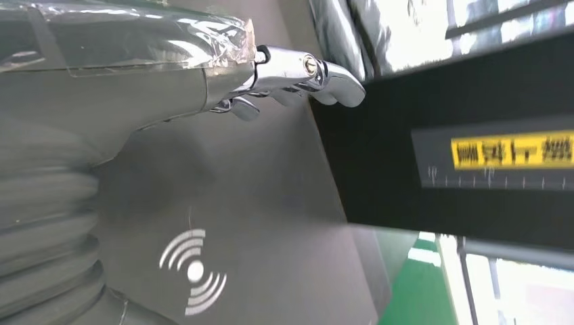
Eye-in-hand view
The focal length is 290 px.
**In terms of distance to the camera, which is greater: the point at 545,60 or the point at 378,70?
1: the point at 545,60 2: the point at 378,70**
2

**Please tell me the depth of the point at 380,19 as seen from the camera.
1: 263 millimeters 2: 405 millimeters 3: 111 millimeters 4: 171 millimeters**
1

**How far is the point at 342,30 from me, looking through this camera?
1: 522 millimeters 2: 266 millimeters 3: 135 millimeters 4: 1024 millimeters**
2

